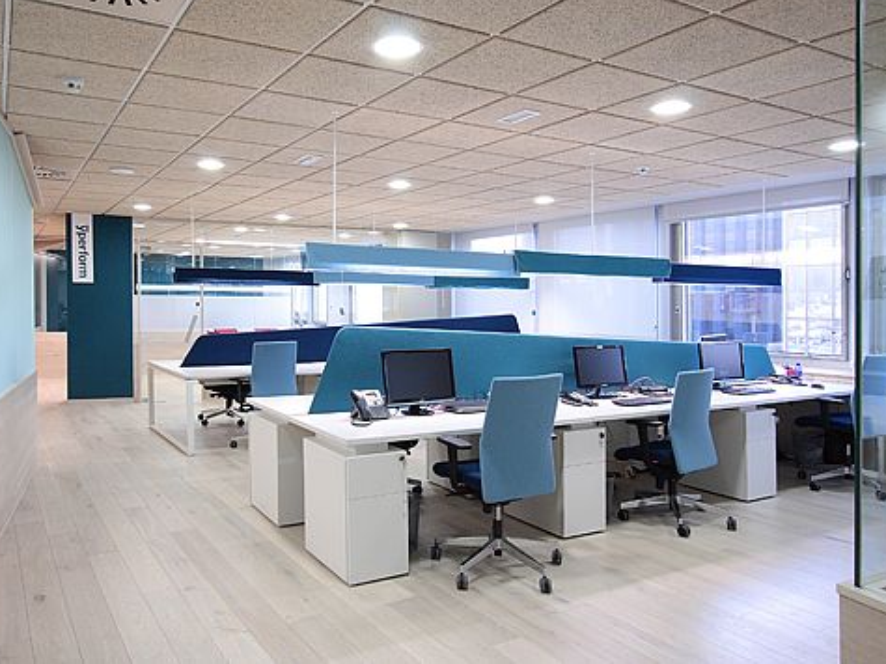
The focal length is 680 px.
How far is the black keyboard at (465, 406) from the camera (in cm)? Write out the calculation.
Edges: (443, 406), (486, 406)
Physical size across the line of sight ≈ 27.2 cm
Size in pixels = 486 - 443 = 43 px
Depth = focal length × physical size / size in pixels = 680 × 27.2 / 43 = 430.1 cm
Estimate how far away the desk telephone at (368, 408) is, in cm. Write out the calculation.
Edges: (352, 413), (390, 413)
Physical size across the line of sight ≈ 21.6 cm
Size in pixels = 390 - 352 = 38 px
Depth = focal length × physical size / size in pixels = 680 × 21.6 / 38 = 386.5 cm
